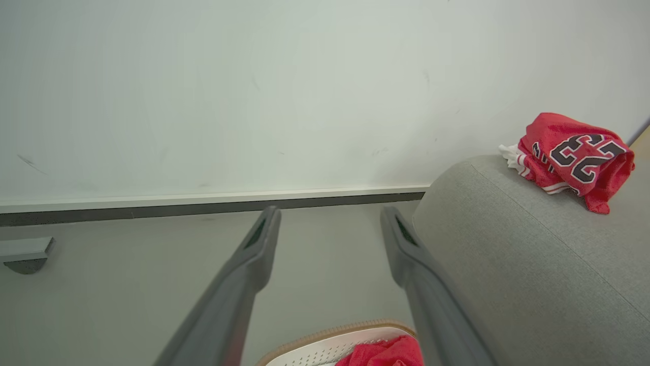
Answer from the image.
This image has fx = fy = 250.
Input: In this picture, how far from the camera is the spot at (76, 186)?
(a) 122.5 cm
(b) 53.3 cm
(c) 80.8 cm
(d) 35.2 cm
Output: (b)
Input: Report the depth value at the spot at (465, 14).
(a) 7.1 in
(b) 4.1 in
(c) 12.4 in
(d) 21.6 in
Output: (d)
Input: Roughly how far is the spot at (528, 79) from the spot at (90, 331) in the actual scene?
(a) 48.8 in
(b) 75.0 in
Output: (a)
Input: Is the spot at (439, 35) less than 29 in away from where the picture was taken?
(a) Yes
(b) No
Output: (a)
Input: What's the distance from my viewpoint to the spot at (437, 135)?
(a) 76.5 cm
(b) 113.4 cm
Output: (a)
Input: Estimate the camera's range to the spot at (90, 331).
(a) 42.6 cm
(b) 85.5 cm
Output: (a)
